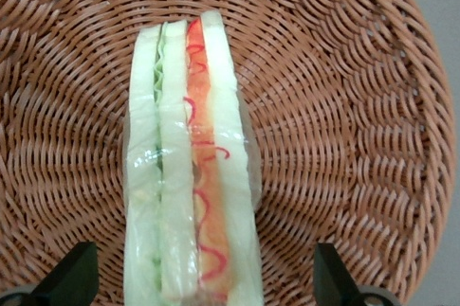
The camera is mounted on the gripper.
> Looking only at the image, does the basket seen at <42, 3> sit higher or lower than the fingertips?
Higher
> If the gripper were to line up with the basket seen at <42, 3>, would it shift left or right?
left
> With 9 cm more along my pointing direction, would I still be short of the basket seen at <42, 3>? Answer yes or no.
No
